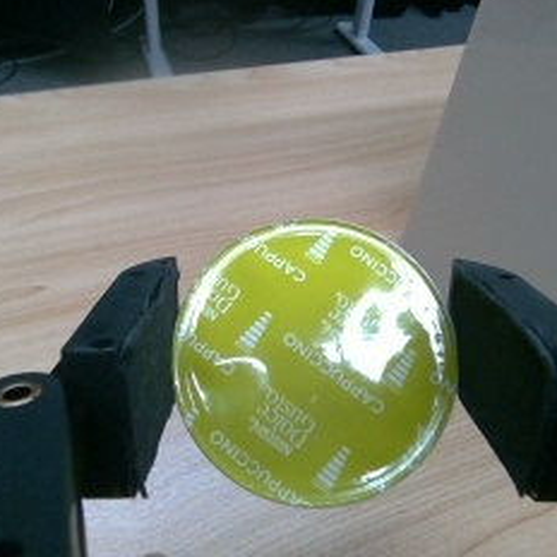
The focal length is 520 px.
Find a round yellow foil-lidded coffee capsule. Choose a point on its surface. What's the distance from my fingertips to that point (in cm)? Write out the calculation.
Where the fingertips would meet: at (306, 303), depth ≈ 11.4 cm
Round yellow foil-lidded coffee capsule: at (315, 344), depth ≈ 8.4 cm
Forward = object depth − fingertip depth = 8.4 − 11.4 = -3.0 cm
Right of the fingertips ≈ -0.1 cm
Down from the fingertips ≈ 0.5 cm
Straight-line distance = √(forward² + right² + down²) = √((-3.0)² + (-0.1)² + 0.5²) = 3.0 cm
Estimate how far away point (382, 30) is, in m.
2.065
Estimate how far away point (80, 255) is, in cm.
25.1
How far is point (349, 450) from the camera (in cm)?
8.2
